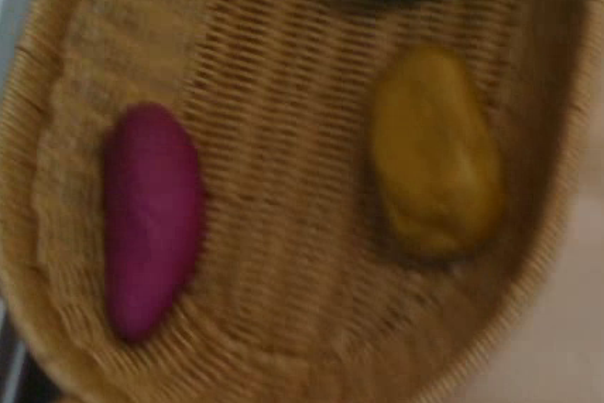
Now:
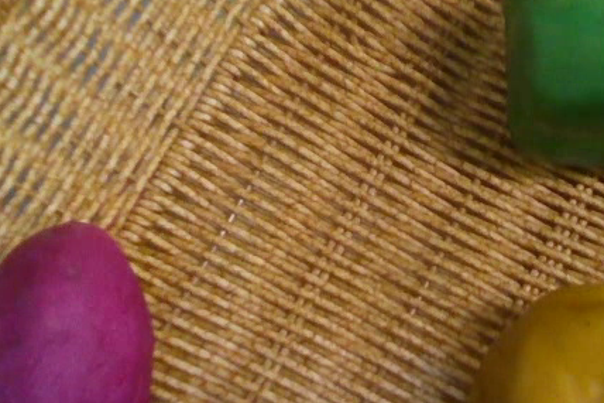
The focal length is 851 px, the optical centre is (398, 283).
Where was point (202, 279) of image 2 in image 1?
[221, 124]
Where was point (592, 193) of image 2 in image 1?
[429, 11]
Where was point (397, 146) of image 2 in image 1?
[311, 19]
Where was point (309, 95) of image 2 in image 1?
[256, 5]
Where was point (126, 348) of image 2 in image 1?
[178, 152]
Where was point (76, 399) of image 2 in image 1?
[158, 178]
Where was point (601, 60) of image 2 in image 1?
out of view
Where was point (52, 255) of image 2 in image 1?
[131, 115]
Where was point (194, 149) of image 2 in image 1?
[198, 54]
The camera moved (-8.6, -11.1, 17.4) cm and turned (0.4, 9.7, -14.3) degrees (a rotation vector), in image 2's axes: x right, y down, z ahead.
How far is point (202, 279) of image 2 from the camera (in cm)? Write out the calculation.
Same point in image 1: (221, 124)
Lens distortion: small
Without the rotation = (221, 124) rotated by (-0.4, -9.7, 14.3) degrees = (113, 64)
Shift in y = 64 - 279 = -215 px
Pixels from centre = 64 - 283 = -219 px
Depth = (focal length * move down - pixels from centre * move ahead) / shift = (851 * (-11.1) - (-219) * 17.4) / (-215) = (-9446.1 - (-3810.6)) / (-215) = -5635.5 / (-215) = 26.2 cm
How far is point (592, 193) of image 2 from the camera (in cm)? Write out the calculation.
Same point in image 1: (429, 11)
Lens distortion: small
Without the rotation = (429, 11) rotated by (-0.4, -9.7, 14.3) degrees = (352, 15)
Shift in x = 352 - 592 = -240 px
Pixels from centre = 352 - 398 = -46 px
Depth = (focal length * move right - pixels from centre * move ahead) / shift = (851 * (-8.6) - (-46) * 17.4) / (-240) = (-7318.6 - (-800.4)) / (-240) = -6518.2 / (-240) = 27.2 cm
